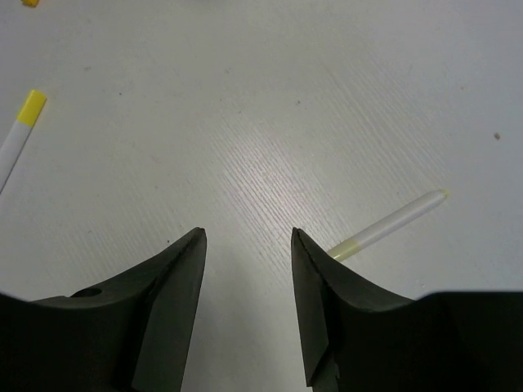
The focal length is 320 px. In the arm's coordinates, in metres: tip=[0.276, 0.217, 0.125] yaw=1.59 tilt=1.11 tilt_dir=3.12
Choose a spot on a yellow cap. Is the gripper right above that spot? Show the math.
Yellow cap: at (28, 114)
Spot straight below the gripper: (244, 252)
Offset right in the image ≈ -0.181 m
Offset up in the image ≈ 0.110 m
Image right, in the arm's axes = (cos(yaw), sin(yaw)) = (cos(1.59), sin(1.59)) = (-0.019, 1.000)
Image up, in the arm's axes = (-sin(yaw), cos(yaw)) = (-1.000, -0.019)
Move = offset right * image right + offset up * image up = -0.181 * (-0.019, 1.000) + 0.110 * (-1.000, -0.019) = (-0.107, -0.183) m
Goal = tip + move = (0.276, 0.217) + (-0.107, -0.183) = (0.169, 0.034) m
Distance to move = sqrt((-0.107)^2 + (-0.183)^2) = 0.212 m
Lined up (within 0.02 m)? 0.212 >= 0.02, so no
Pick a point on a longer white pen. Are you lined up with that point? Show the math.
Longer white pen: at (426, 203)
Spot straight below the gripper: (244, 252)
Offset right in the image ≈ 0.156 m
Offset up in the image ≈ 0.043 m
Image right, in the arm's axes = (cos(yaw), sin(yaw)) = (cos(1.59), sin(1.59)) = (-0.019, 1.000)
Image up, in the arm's axes = (-sin(yaw), cos(yaw)) = (-1.000, -0.019)
Move = offset right * image right + offset up * image up = 0.156 * (-0.019, 1.000) + 0.043 * (-1.000, -0.019) = (-0.046, 0.155) m
Goal = tip + move = (0.276, 0.217) + (-0.046, 0.155) = (0.230, 0.372) m
Distance to move = sqrt((-0.046)^2 + 0.155^2) = 0.162 m
Lined up (within 0.02 m)? 0.162 >= 0.02, so no
